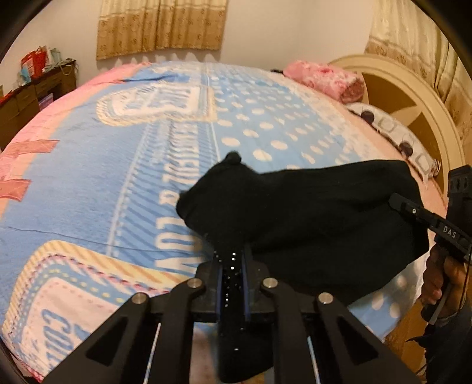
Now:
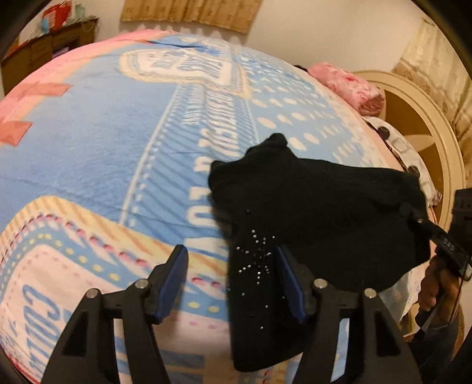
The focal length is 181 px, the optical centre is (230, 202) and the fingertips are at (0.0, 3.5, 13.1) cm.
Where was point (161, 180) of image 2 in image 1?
[134, 217]
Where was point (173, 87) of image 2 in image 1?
[143, 128]
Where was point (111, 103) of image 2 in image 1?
[91, 154]
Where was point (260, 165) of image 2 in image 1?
[216, 188]
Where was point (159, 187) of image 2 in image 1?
[133, 223]
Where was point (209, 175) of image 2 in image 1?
[176, 205]
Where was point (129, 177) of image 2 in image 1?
[110, 218]
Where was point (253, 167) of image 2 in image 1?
[209, 191]
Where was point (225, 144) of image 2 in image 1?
[187, 174]
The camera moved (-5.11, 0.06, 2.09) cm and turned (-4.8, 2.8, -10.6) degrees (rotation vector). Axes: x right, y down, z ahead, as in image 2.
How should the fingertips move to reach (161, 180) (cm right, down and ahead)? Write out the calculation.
Match in image 1: (134, 217)
Lens distortion: too large to triangulate
Depth ≈ 14.6 cm
Right of the camera ≈ -5.9 cm
Down from the camera ≈ -1.8 cm
From the fingertips = (right, down, depth) − fingertips = (-5.9, -1.8, 14.6) − (0.0, 3.5, 13.1) = (-5.9, -5.3, 1.5) cm
If I closed now, would that point be between the fingertips? no
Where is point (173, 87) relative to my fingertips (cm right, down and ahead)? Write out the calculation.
Match in image 1: (143, 128)
Lens distortion: too large to triangulate
Depth ≈ 24.5 cm
Right of the camera ≈ -9.4 cm
Down from the camera ≈ -18.9 cm
From the fingertips = (right, down, depth) − fingertips = (-9.4, -18.9, 24.5) − (0.0, 3.5, 13.1) = (-9.4, -22.4, 11.4) cm
If I closed now, would that point be between the fingertips? no
